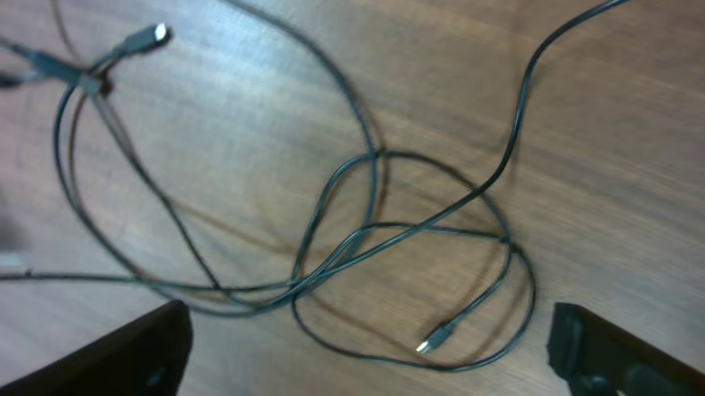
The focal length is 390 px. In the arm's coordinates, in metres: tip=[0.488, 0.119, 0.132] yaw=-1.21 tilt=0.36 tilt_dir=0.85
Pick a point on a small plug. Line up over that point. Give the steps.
Small plug: at (440, 335)
Going straight down, the gripper lands at: (417, 212)
Error right in the image ≈ 0.016 m
Error up in the image ≈ -0.078 m
Image right, in the arm's axes = (cos(yaw), sin(yaw)) = (cos(-1.21), sin(-1.21)) = (0.353, -0.936)
Image up, in the arm's axes = (-sin(yaw), cos(yaw)) = (0.936, 0.353)
Move = error right × image right + error up × image up = 0.016 × (0.353, -0.936) + (-0.078) × (0.936, 0.353) = (-0.067, -0.043) m
Target = tip + move = (0.488, 0.119) + (-0.067, -0.043) = (0.421, 0.076) m
Length of the move = √((-0.067)² + (-0.043)²) = 0.080 m
Lined up already (within 0.02 m)? 0.080 ≥ 0.02, so no
